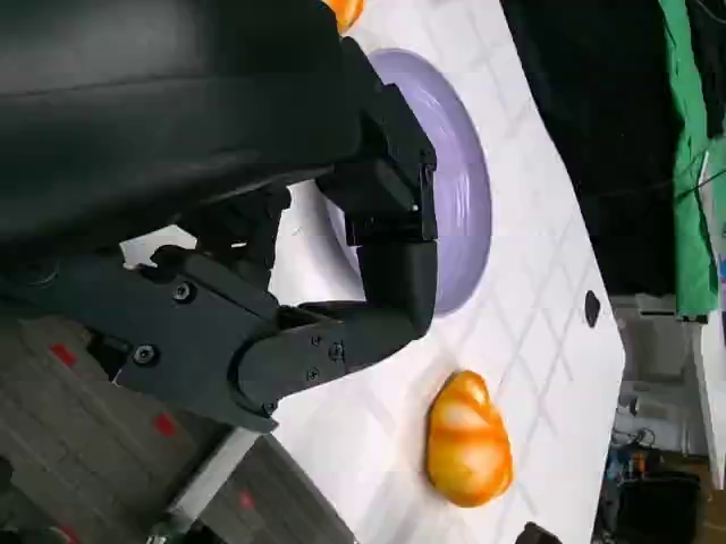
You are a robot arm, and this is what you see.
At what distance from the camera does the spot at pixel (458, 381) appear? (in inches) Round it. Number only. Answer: 14
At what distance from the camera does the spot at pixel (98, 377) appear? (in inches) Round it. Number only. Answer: 8
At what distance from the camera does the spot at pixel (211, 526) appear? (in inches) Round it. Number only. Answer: 9
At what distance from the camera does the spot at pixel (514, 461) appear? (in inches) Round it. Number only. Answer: 18
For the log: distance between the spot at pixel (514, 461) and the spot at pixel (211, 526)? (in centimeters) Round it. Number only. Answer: 34
